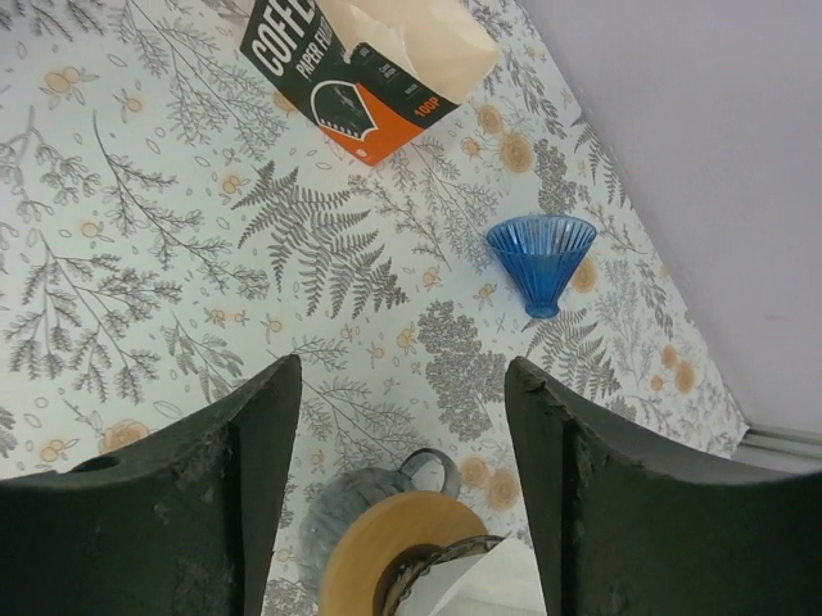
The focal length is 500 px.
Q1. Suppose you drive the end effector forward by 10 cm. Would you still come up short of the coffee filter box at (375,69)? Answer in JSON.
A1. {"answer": true}

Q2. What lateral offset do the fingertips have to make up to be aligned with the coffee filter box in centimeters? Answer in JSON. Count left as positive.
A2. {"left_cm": 1.5}

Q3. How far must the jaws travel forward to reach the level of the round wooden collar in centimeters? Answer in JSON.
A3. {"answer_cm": 1.3}

